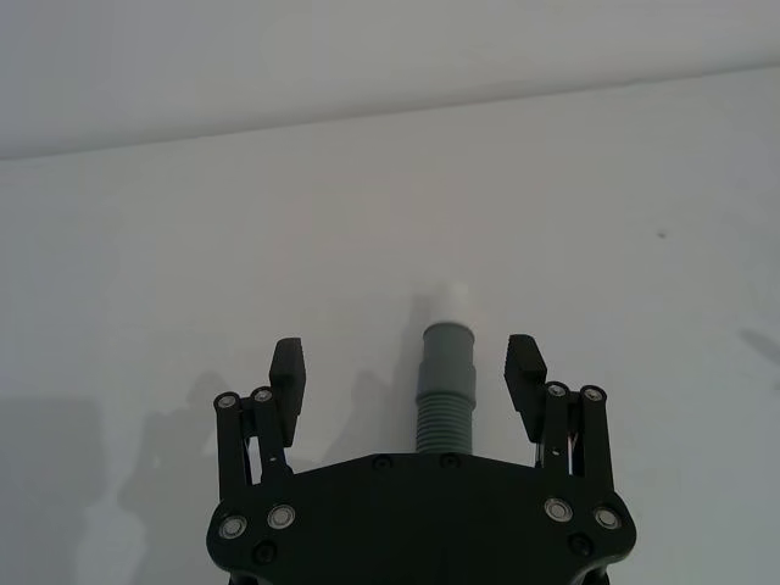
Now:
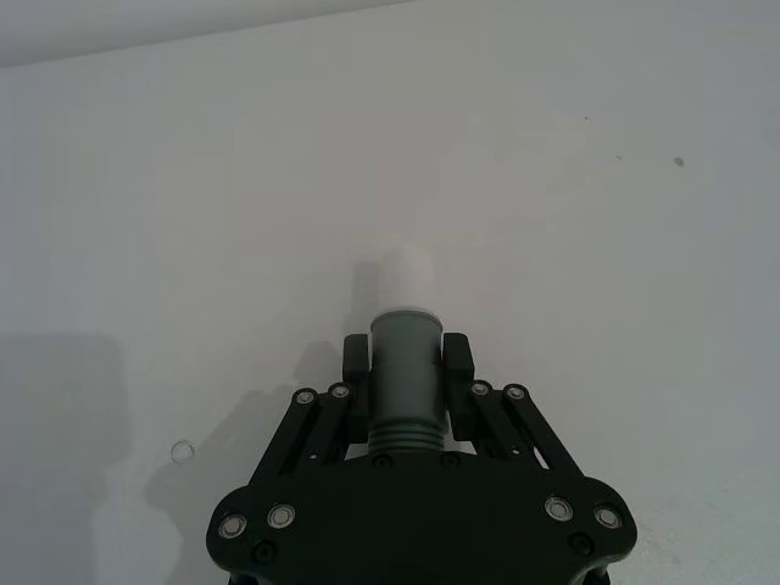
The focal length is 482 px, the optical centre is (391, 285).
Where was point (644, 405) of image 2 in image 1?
[631, 436]
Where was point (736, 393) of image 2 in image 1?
[706, 433]
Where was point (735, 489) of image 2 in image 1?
[700, 504]
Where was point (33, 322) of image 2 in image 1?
[175, 344]
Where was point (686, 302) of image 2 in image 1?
[670, 363]
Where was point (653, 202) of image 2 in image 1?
[649, 287]
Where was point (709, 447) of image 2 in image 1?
[682, 472]
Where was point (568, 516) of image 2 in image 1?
on the gripper
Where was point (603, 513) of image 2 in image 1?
on the gripper
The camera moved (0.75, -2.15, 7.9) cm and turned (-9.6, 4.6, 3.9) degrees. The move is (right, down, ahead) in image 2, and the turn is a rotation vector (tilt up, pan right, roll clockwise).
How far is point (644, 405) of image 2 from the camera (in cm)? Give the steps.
Match in image 1: (631, 436)
Lens distortion: small
Corrected for the turn = (631, 436) rotated by (9.6, -4.6, -3.9) degrees = (584, 333)
Parallax in y = 333 − 405 = -72 px
Pixels from centre = 333 − 285 = 48 px
Depth = (focal length × move down − pixels from centre × move ahead) / parallax = (482 × (-2.15) − 48 × 7.9) / (-72) = (-1036.3 − 379.2) / (-72) = -1415.5 / (-72) = 19.7 cm
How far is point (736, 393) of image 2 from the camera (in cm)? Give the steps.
Match in image 1: (706, 433)
Lens distortion: small
Corrected for the turn = (706, 433) rotated by (9.6, -4.6, -3.9) degrees = (651, 325)
Parallax in x = 651 − 736 = -85 px
Pixels from centre = 651 − 391 = 260 px
Depth = (focal length × move right − pixels from centre × move ahead) / parallax = (482 × 0.75 − 260 × 7.9) / (-85) = (361.5 − 2054) / (-85) = -1692.5 / (-85) = 19.9 cm
